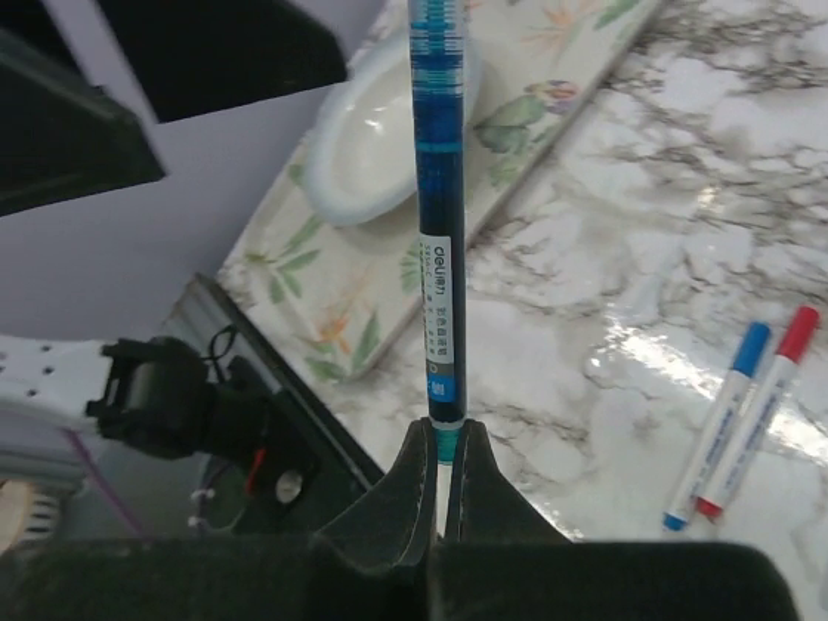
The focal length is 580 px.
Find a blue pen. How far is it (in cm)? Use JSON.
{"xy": [438, 22], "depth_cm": 10.2}
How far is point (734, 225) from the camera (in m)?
0.354
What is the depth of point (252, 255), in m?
0.672
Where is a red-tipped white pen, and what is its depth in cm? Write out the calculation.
Pixel: (737, 454)
Edges: (706, 516), (810, 308)
Size in pixels = √((810 − 706)² + (516 − 308)²) = 233 px
Real size ≈ 12.3 cm
Distance from the camera = focal length × real size ÷ size in pixels = 580 × 12.3 ÷ 233 = 30.6 cm
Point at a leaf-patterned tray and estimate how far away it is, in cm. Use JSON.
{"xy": [330, 292], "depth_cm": 55.9}
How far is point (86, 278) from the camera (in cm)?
66.6
